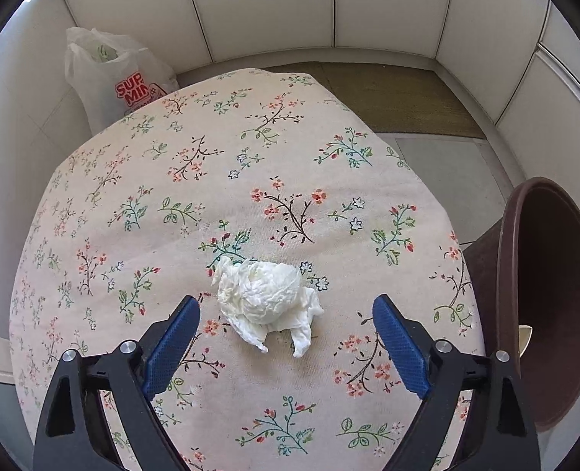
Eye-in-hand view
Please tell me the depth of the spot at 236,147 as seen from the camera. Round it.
about 20cm
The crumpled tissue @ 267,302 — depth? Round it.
about 12cm
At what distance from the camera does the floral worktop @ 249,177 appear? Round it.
about 19cm
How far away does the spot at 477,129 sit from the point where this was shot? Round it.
about 53cm
